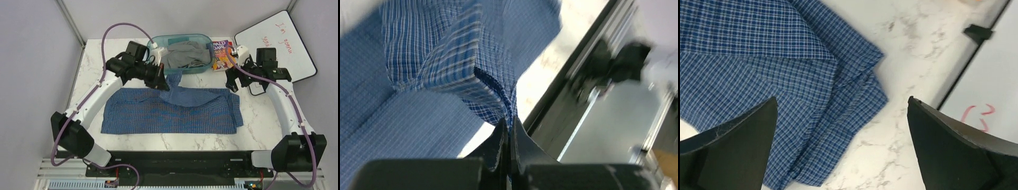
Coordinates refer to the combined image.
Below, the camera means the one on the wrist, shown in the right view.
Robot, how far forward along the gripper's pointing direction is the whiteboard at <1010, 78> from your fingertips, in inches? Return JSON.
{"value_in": 3.9}
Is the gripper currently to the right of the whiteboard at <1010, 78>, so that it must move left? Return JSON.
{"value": false}
